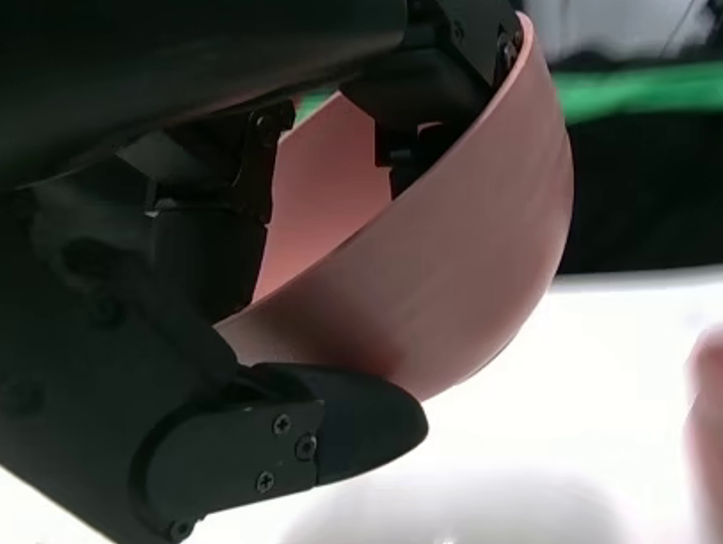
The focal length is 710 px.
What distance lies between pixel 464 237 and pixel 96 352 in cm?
6.3

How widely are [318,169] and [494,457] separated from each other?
14.2 cm

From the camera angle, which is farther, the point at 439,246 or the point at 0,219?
the point at 439,246

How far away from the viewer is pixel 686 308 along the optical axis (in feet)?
1.349

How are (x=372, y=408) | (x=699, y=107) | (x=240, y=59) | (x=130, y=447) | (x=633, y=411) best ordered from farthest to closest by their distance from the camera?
(x=699, y=107) → (x=633, y=411) → (x=372, y=408) → (x=130, y=447) → (x=240, y=59)

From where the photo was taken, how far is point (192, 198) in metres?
0.134

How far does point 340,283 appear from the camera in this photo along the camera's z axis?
11.8cm

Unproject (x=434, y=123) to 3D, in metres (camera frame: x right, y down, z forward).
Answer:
(0.013, -0.027, 0.125)

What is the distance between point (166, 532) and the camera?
96 mm

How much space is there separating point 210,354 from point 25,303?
0.026 m

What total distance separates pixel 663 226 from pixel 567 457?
623mm

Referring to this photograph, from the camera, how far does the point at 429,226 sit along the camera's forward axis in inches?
4.65

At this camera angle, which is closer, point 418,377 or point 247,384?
point 247,384

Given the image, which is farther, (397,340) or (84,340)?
(397,340)

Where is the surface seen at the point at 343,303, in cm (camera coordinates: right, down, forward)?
(-0.3, 0.5, 12.0)

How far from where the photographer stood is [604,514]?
0.242 meters

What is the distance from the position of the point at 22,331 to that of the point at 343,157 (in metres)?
0.146

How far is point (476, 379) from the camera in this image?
34.9 centimetres

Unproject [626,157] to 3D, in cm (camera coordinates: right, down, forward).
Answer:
(31.7, -13.7, 81.5)

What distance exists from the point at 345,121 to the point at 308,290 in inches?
4.31

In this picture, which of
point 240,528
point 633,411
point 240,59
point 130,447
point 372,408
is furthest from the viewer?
point 633,411

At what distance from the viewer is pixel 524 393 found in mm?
330

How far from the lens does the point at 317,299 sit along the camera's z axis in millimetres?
119
